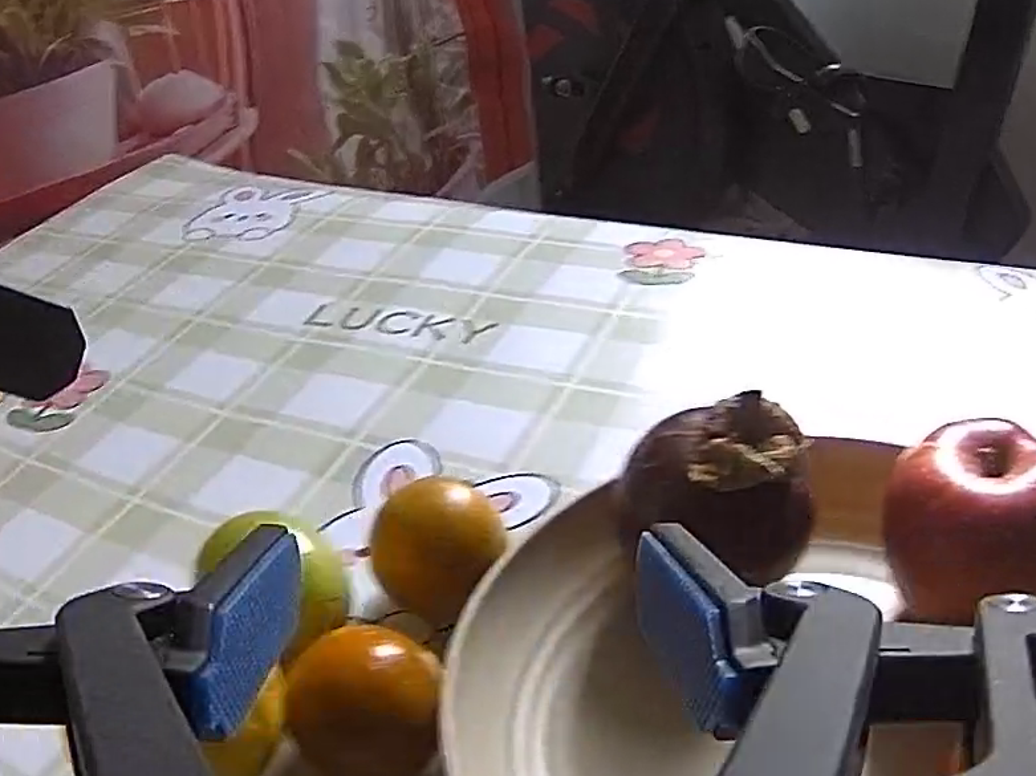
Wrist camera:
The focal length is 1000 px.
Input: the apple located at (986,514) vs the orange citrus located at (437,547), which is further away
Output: orange citrus
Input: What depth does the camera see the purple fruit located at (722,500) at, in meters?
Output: 0.254
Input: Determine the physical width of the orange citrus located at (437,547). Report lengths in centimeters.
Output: 3.7
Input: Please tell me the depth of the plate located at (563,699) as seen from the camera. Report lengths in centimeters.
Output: 25.6
